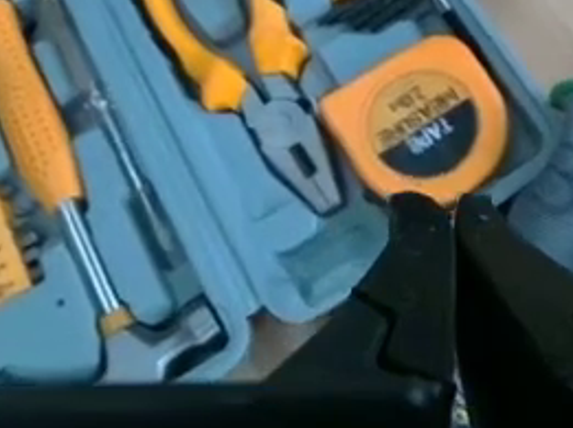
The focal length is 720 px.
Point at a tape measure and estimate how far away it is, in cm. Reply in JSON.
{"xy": [418, 115], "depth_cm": 25.5}
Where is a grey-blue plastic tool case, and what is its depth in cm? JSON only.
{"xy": [277, 257], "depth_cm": 25.6}
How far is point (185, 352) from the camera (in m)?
0.253
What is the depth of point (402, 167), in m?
0.251
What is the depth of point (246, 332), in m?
0.248
